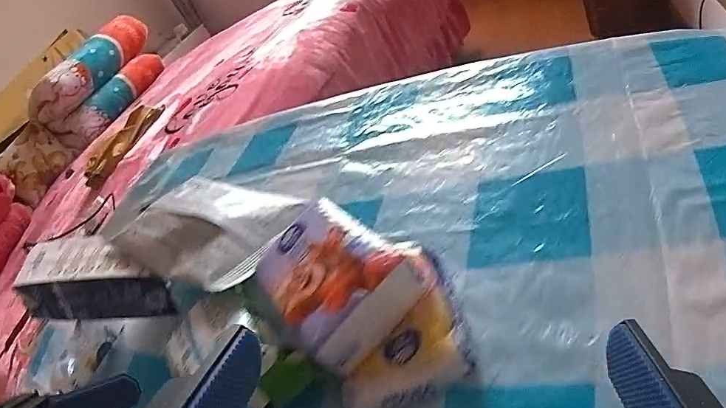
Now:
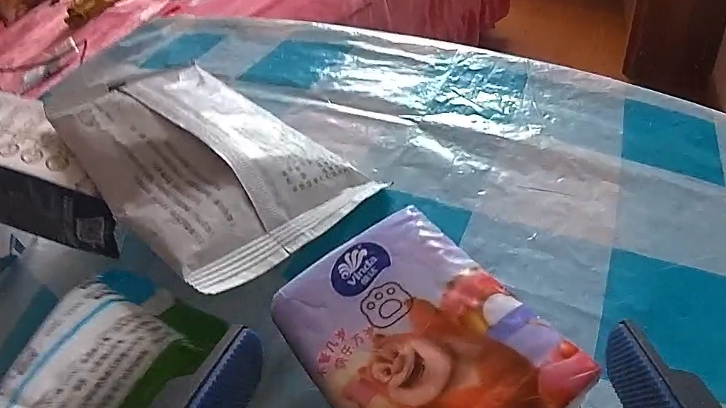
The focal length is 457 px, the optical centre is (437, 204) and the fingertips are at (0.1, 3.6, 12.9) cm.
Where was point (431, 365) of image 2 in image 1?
[316, 275]
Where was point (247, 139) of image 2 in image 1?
[232, 207]
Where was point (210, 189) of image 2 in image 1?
[213, 242]
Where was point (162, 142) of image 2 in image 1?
[181, 228]
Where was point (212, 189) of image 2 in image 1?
[214, 242]
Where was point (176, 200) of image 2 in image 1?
[196, 255]
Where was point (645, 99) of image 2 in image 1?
[513, 63]
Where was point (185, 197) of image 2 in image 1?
[200, 252]
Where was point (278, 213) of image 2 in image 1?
[255, 242]
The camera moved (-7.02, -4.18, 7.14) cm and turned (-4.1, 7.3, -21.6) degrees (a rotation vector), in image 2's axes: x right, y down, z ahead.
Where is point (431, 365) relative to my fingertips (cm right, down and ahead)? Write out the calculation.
Match in image 1: (316, 275)
Lens distortion: small
With the camera's turn undone = (316, 275) rotated by (4.1, -7.3, 21.6) degrees = (241, 183)
Parallax in x = 241 - 431 = -190 px
Pixels from centre = 241 - 437 = -196 px
Depth = (focal length × move right - pixels from centre × move ahead) / parallax = (457 × (-7.02) - (-196) × 7.14) / (-190) = (-3208.14 - (-1399.44)) / (-190) = -1808.7 / (-190) = 9.5 cm
Right of the camera = (x - centre x) × depth / focal length = (431 - 437) × 9.5 / 457 = -0.1 cm
Down from the camera = (y - centre y) × depth / focal length = (365 - 204) × 9.5 / 457 = 3.3 cm
From the fingertips = (right, down, depth) - fingertips = (-0.1, 3.3, 9.5) - (0.1, 3.6, 12.9) = (-0.2, -0.3, -3.4) cm
If I closed now, would that point be between the fingertips? maybe
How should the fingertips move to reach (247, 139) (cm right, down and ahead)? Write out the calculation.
Match in image 1: (232, 207)
Lens distortion: too large to triangulate
Estimated depth ≈ 15.9 cm
Right of the camera ≈ -7.1 cm
Down from the camera ≈ -2.4 cm
From the fingertips = (right, down, depth) - fingertips = (-7.1, -2.4, 15.9) - (0.1, 3.6, 12.9) = (-7.2, -6.0, 3.0) cm
If I closed now, would that point be between the fingertips? no
